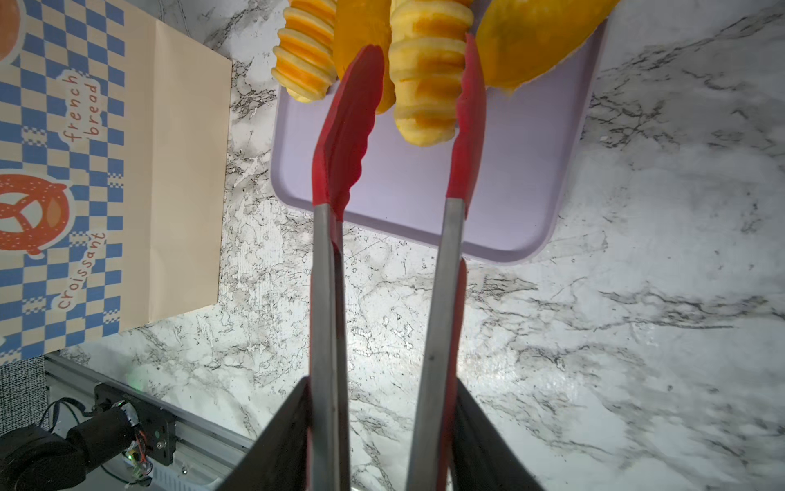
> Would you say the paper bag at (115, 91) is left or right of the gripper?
left
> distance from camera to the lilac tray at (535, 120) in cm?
20.7
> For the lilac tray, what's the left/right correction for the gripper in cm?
11.4 right
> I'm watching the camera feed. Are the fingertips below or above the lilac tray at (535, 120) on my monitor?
below
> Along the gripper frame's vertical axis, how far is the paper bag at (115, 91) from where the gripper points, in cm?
8.8 up
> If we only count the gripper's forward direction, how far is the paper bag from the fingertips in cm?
19.3
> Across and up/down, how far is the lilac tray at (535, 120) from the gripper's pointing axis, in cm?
11.4 right and 7.0 up
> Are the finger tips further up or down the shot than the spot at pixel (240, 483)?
up
